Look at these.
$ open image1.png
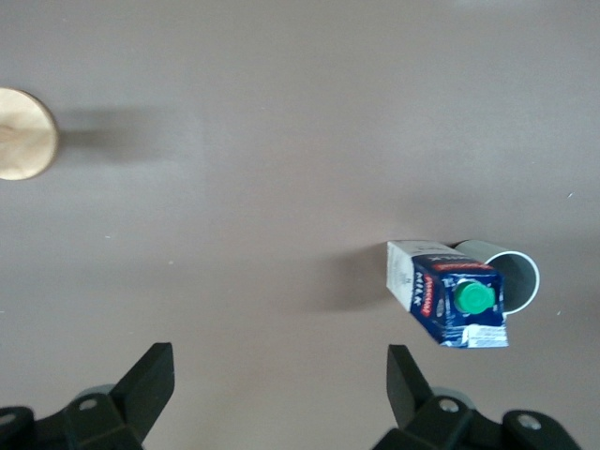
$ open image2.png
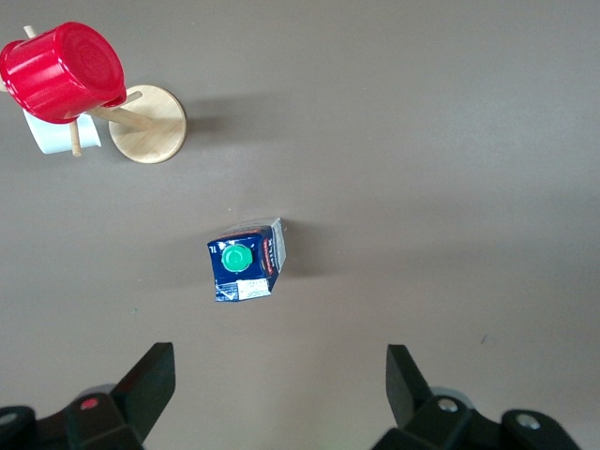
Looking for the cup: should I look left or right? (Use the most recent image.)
left
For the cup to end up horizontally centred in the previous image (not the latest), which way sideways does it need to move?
left
